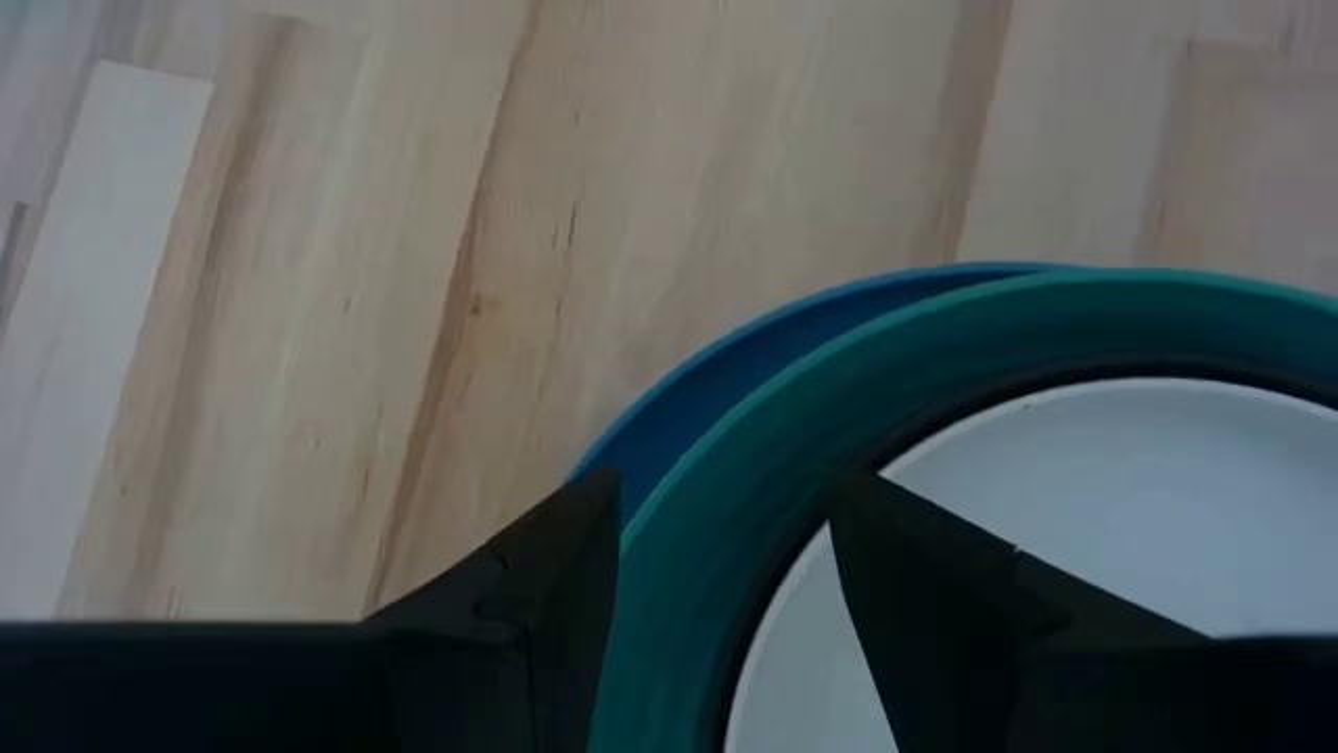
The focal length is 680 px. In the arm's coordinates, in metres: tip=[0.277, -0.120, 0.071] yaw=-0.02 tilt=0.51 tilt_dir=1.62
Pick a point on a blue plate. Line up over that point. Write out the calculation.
Blue plate: pixel (699, 390)
Spot straight below the gripper: (728, 498)
Error right in the picture ≈ -0.007 m
Error up in the picture ≈ 0.027 m
Picture right, in the arm's axes = (cos(yaw), sin(yaw)) = (cos(-0.02), sin(-0.02)) = (1.000, -0.020)
Picture up, in the arm's axes = (-sin(yaw), cos(yaw)) = (0.020, 1.000)
Move = error right × picture right + error up × picture up = -0.007 × (1.000, -0.020) + 0.027 × (0.020, 1.000) = (-0.006, 0.027) m
Goal = tip + move = (0.277, -0.120) + (-0.006, 0.027) = (0.271, -0.093) m
Length of the move = √((-0.006)² + 0.027²) = 0.028 m
Lined up to begin with (within 0.02 m)? 0.028 ≥ 0.02, so no
